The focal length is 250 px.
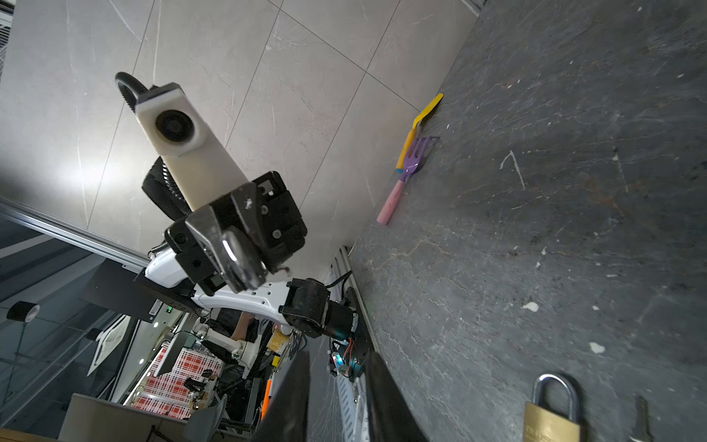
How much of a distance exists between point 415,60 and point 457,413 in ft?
2.441

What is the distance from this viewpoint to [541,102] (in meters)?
0.315

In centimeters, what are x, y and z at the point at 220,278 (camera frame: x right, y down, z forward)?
(-10.0, 4.6, 21.2)

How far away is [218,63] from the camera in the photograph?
2.064 feet

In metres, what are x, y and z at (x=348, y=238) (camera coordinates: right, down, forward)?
(0.034, 0.052, 0.805)

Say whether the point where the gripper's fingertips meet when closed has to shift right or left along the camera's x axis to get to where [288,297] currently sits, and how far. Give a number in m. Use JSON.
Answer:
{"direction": "left", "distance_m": 0.091}

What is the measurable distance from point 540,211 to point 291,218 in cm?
25.6

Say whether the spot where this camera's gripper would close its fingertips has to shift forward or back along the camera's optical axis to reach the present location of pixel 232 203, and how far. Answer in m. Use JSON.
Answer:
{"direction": "forward", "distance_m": 0.093}

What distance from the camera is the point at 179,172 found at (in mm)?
176

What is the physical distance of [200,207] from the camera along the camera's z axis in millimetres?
184

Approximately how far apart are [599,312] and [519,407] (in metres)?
0.094

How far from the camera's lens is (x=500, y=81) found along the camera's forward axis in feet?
1.339

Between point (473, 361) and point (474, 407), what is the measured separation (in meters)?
0.038

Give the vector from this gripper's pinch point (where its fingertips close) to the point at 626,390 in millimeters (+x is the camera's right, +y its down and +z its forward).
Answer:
(187, 51, 65)

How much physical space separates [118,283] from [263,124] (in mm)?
688

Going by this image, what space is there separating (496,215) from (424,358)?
192 mm

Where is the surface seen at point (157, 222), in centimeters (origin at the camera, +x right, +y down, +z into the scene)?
(-52.1, 0.3, 71.5)

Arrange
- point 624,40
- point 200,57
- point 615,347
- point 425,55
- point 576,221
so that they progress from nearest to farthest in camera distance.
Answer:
point 615,347 → point 576,221 → point 624,40 → point 200,57 → point 425,55

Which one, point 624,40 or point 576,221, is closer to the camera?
point 576,221

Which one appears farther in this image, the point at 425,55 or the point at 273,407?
the point at 425,55

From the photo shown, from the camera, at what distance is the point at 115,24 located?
1.909ft

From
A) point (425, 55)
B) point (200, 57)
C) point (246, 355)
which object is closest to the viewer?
point (200, 57)

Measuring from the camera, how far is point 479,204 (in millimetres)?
338

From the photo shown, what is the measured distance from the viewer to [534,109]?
12.61 inches

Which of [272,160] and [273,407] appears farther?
[272,160]

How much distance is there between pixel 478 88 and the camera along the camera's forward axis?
1.515 feet

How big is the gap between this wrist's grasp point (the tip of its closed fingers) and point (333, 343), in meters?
0.437
